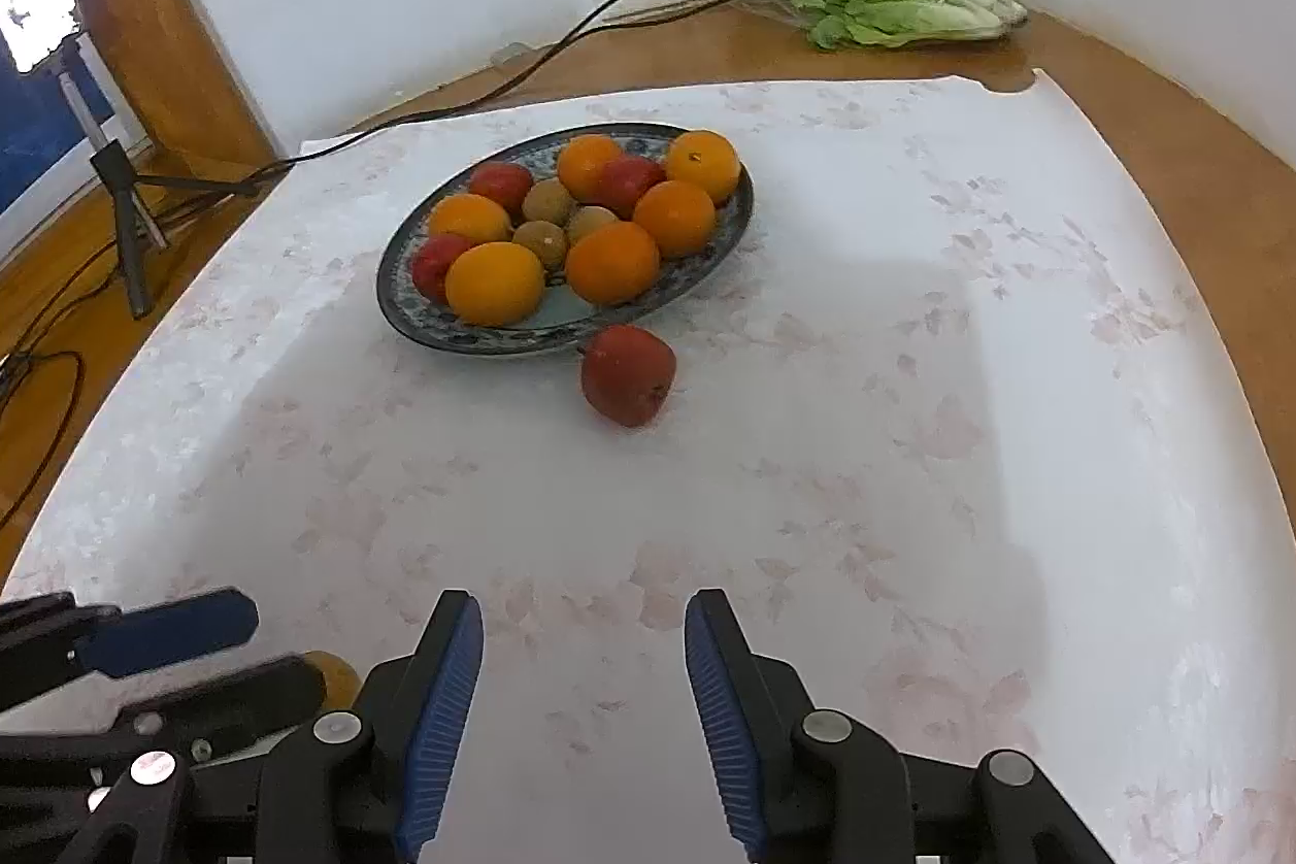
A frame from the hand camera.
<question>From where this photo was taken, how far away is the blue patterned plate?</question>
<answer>approximately 0.249 m</answer>
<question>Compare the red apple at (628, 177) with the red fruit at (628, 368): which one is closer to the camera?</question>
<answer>the red fruit</answer>
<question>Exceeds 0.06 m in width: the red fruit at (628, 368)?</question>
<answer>nope</answer>
